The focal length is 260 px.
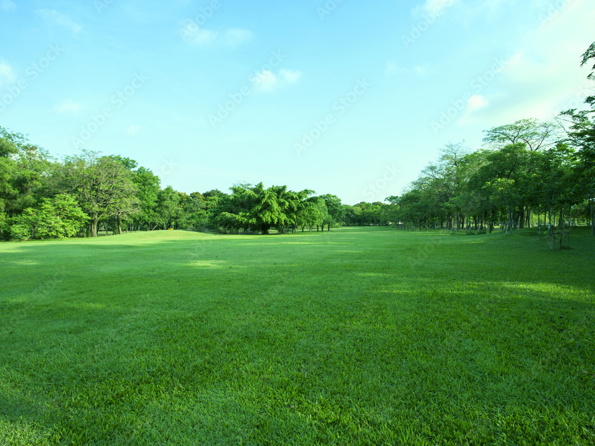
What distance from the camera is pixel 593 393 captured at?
2.54 m

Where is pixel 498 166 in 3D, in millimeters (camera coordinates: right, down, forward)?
(21097, -5893, 28844)

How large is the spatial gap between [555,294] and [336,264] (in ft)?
18.8

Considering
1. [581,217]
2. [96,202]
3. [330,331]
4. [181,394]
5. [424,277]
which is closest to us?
[181,394]

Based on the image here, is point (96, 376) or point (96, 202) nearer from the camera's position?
point (96, 376)

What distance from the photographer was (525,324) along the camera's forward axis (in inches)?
162

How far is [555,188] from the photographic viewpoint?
53.6ft

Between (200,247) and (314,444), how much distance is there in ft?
55.7

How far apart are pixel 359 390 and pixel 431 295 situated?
386 centimetres

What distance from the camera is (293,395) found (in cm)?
247

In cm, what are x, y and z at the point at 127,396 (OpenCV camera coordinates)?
(-164, 167, 247)

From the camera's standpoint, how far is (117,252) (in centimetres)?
1500

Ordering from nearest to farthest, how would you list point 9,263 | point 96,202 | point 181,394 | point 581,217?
point 181,394
point 9,263
point 96,202
point 581,217

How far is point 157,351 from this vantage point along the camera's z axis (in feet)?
10.9

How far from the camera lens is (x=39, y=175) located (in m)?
30.7

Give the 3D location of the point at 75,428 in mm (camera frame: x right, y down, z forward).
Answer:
(-1813, 1685, 2074)

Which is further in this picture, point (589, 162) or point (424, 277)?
point (589, 162)

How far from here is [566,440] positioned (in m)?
2.05

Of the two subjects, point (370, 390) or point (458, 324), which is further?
point (458, 324)

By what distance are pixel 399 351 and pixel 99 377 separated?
135 inches

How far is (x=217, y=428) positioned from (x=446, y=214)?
54.6 meters

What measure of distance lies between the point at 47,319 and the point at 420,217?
61254 millimetres

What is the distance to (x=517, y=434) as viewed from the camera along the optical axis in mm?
2110
